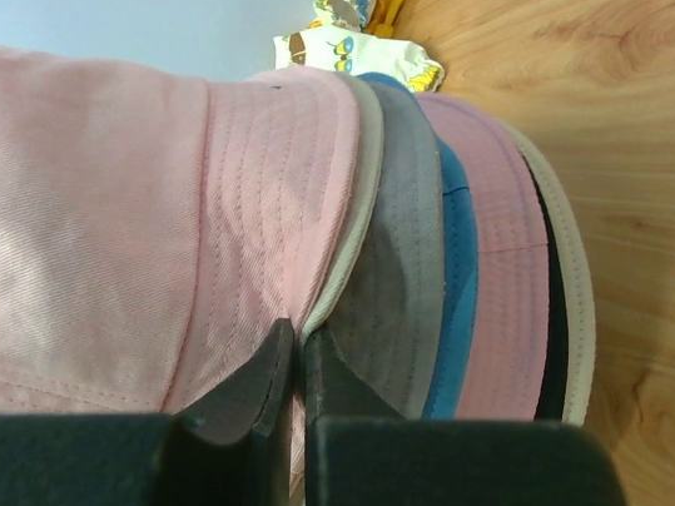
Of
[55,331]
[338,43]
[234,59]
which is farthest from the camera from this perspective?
[234,59]

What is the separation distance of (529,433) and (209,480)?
29 mm

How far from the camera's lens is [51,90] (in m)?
0.150

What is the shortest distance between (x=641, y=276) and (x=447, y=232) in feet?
0.489

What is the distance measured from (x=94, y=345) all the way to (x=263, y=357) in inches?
2.14

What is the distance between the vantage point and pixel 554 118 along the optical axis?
1.071 ft

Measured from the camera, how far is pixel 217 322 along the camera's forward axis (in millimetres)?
139

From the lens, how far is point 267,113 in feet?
0.519

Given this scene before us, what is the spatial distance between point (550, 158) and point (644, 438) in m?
0.177

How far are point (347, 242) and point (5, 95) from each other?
0.111m

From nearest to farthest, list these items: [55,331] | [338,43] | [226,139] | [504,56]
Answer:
[55,331], [226,139], [504,56], [338,43]

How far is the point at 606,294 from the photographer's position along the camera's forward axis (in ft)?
0.826

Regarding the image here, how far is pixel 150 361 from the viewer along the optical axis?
0.437ft

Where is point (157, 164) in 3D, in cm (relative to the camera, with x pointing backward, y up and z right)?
(-15.0, 2.7, -5.6)

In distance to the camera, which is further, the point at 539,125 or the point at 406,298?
the point at 539,125

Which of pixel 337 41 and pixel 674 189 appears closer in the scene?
pixel 674 189

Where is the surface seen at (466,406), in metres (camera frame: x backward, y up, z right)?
(-0.138, -0.044, 0.037)

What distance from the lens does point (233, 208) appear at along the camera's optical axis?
0.146 m

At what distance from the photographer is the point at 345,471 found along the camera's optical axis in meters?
0.031

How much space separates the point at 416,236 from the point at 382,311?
0.024m

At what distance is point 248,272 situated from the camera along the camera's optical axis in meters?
0.142

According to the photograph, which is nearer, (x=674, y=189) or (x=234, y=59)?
(x=674, y=189)

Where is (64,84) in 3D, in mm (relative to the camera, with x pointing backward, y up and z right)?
(-152, 53, -86)
